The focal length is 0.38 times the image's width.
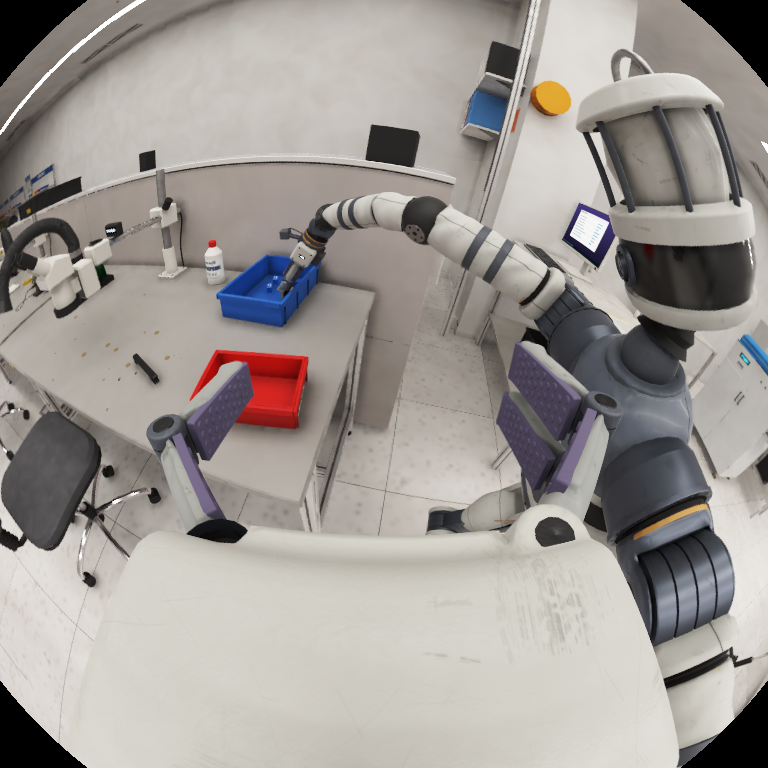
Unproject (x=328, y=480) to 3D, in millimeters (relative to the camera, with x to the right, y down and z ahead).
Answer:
(-201, 349, 1007)

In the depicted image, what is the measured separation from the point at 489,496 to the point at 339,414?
892 mm

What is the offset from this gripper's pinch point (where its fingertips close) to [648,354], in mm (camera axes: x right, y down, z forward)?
(250, -26, 63)

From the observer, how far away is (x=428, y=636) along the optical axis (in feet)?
0.080

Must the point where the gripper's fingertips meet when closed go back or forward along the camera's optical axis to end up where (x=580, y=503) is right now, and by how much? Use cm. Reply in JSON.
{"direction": "back", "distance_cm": 8.2}

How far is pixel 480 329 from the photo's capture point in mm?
2083

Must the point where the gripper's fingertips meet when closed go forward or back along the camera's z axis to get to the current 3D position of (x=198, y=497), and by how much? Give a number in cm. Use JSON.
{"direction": "back", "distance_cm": 7.2}

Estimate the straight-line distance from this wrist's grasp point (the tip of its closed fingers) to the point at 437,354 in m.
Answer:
1.898

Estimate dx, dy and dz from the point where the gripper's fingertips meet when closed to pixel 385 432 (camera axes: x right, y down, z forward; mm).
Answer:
(10, 243, 1316)

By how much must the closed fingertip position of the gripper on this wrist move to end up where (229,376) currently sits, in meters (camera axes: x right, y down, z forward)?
(-0.063, -0.002, -0.019)

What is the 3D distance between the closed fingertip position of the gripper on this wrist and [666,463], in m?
0.254

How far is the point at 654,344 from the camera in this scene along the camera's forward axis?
189mm

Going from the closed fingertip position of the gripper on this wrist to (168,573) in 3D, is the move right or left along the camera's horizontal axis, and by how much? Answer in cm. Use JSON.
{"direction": "left", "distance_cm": 2.8}

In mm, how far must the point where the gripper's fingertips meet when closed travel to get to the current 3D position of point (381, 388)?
1099

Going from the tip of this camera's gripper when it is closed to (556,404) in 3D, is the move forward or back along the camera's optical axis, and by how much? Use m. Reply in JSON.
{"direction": "back", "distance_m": 0.042}

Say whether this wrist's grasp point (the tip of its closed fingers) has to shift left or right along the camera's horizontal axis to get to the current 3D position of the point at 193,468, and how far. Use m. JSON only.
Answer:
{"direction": "left", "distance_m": 0.050}

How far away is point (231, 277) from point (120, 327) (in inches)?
16.51

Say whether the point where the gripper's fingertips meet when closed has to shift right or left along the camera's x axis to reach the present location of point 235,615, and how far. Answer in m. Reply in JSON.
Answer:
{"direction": "left", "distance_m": 0.016}

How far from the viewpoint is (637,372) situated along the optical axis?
20.8 cm

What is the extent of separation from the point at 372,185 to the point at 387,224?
35.9 cm
